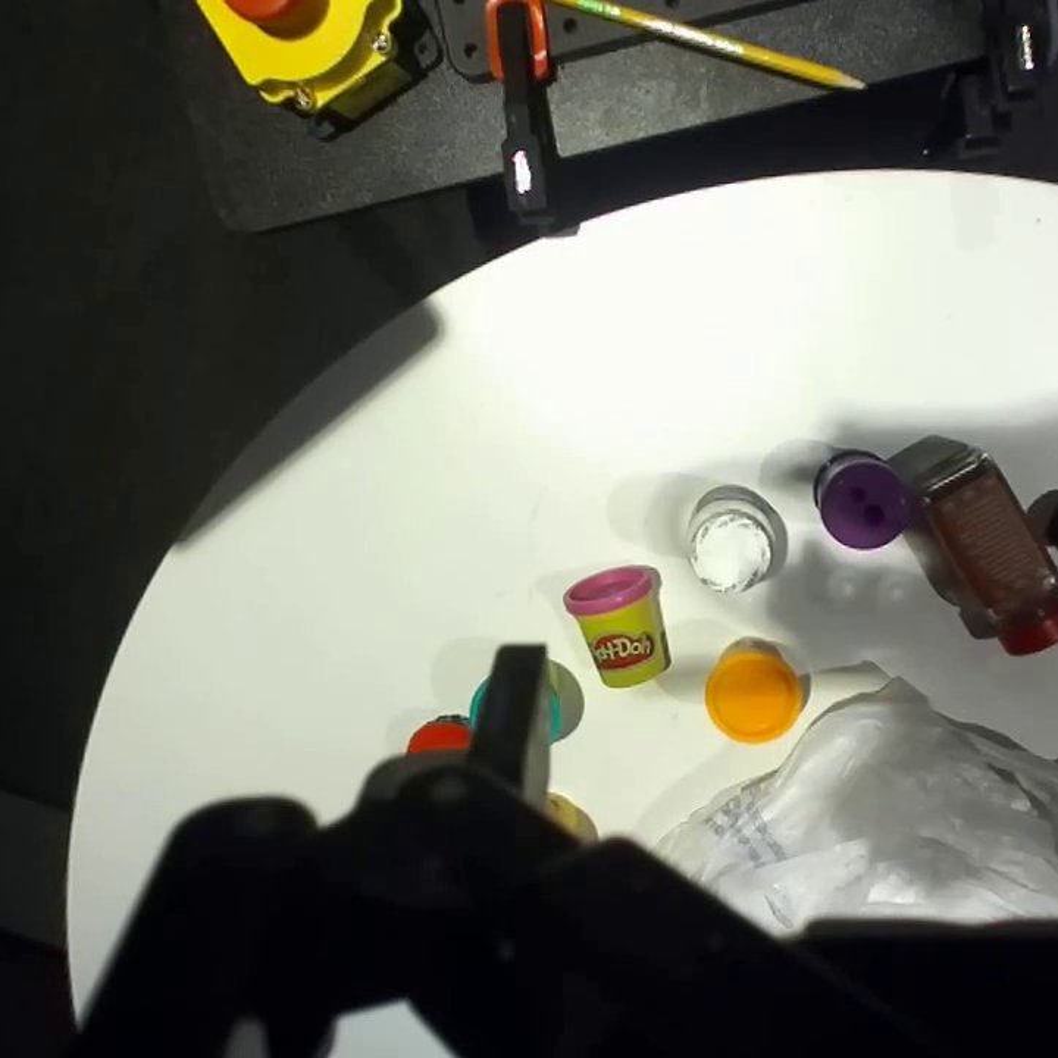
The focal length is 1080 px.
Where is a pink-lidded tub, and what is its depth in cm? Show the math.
Location: (626, 631)
Edges: (609, 569), (623, 686)
Apparent size = √((623 - 609)² + (686 - 569)²) = 118 px
True size ≈ 6.7 cm
Depth = focal length · true size / apparent size = 1080 · 6.7 / 118 = 61.3 cm
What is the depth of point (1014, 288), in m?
0.571
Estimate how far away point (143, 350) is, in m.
1.511
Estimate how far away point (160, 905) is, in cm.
9.6
